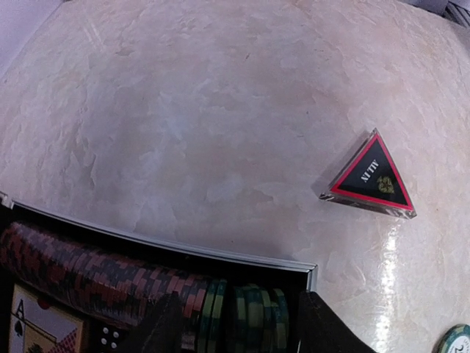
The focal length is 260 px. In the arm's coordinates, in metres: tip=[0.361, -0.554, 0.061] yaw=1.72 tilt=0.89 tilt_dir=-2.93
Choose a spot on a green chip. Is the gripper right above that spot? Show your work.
Green chip: at (209, 299)
Spot straight below the gripper: (240, 304)
Error right in the picture ≈ -0.013 m
Error up in the picture ≈ 0.002 m
Picture right, in the arm's axes = (cos(yaw), sin(yaw)) = (cos(1.72), sin(1.72)) = (-0.149, 0.989)
Picture up, in the arm's axes = (-sin(yaw), cos(yaw)) = (-0.989, -0.149)
Move = error right · picture right + error up · picture up = -0.013 · (-0.149, 0.989) + 0.002 · (-0.989, -0.149) = (0.000, -0.013) m
Target = tip + move = (0.361, -0.554) + (0.000, -0.013) = (0.361, -0.567) m
Length of the move = √(0.000² + (-0.013)²) = 0.013 m
Lined up (within 0.02 m)? 0.013 < 0.02, so yes
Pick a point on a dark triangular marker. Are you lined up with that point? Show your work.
Dark triangular marker: at (369, 183)
Spot straight below the gripper: (240, 304)
Error right in the picture ≈ 0.082 m
Error up in the picture ≈ 0.064 m
Picture right, in the arm's axes = (cos(yaw), sin(yaw)) = (cos(1.72), sin(1.72)) = (-0.149, 0.989)
Picture up, in the arm's axes = (-sin(yaw), cos(yaw)) = (-0.989, -0.149)
Move = error right · picture right + error up · picture up = 0.082 · (-0.149, 0.989) + 0.064 · (-0.989, -0.149) = (-0.076, 0.072) m
Target = tip + move = (0.361, -0.554) + (-0.076, 0.072) = (0.285, -0.482) m
Length of the move = √((-0.076)² + 0.072²) = 0.105 m
Lined up (within 0.02 m)? 0.105 ≥ 0.02, so no
